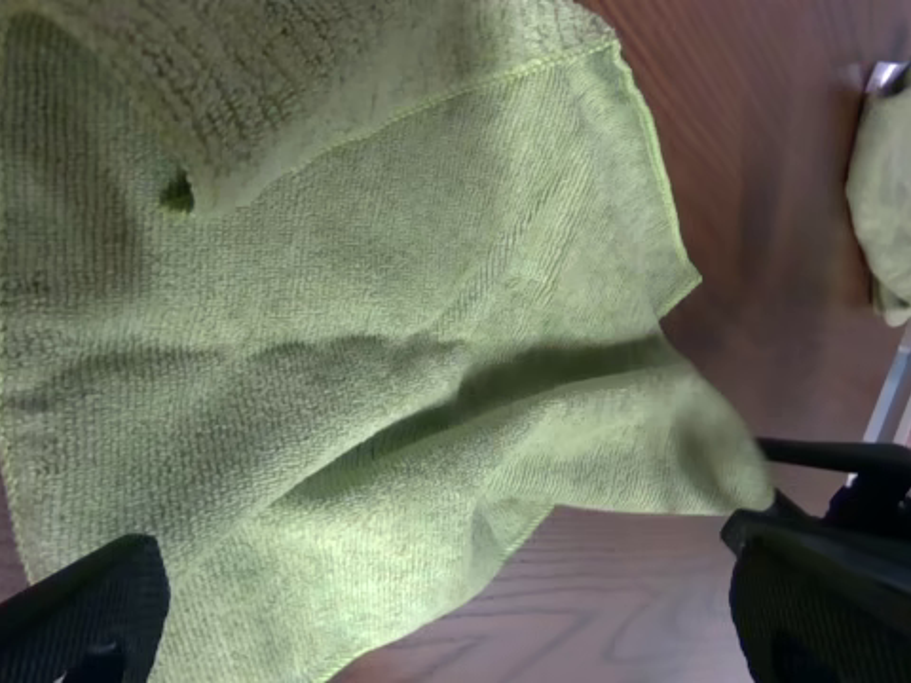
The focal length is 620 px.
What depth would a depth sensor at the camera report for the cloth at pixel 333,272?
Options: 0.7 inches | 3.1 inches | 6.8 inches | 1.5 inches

6.8 inches

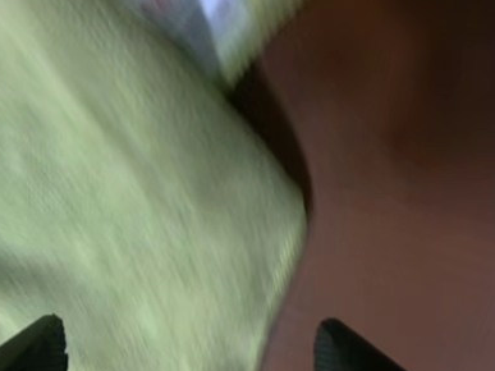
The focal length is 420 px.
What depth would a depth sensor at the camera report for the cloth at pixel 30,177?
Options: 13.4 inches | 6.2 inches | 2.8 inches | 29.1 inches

6.2 inches

